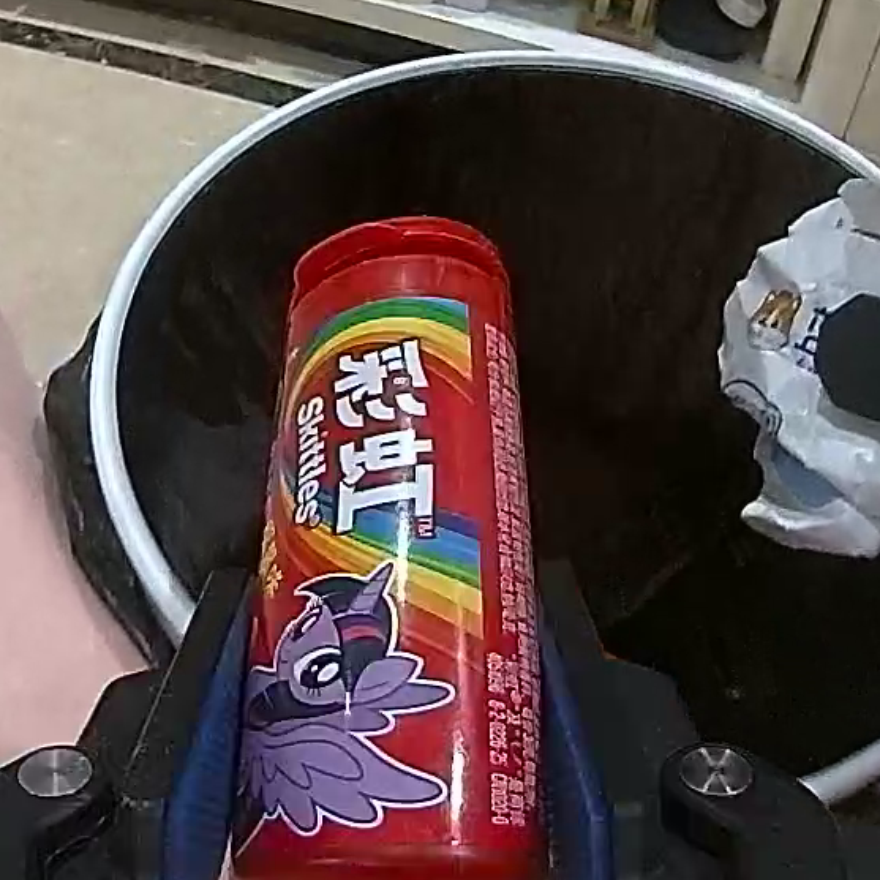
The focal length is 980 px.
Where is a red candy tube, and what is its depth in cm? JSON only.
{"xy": [387, 800], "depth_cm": 8.4}
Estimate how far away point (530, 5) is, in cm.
101.5
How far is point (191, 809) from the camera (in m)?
0.081
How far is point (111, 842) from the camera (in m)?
0.073
